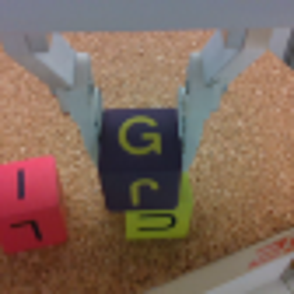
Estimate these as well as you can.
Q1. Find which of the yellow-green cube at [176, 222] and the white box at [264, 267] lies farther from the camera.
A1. The white box is further away.

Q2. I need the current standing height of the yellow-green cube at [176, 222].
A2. Its top is 1.5 inches up.

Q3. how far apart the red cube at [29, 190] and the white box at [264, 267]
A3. It comes to 6.8 inches.

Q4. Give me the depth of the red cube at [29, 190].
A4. About 7.3 inches.

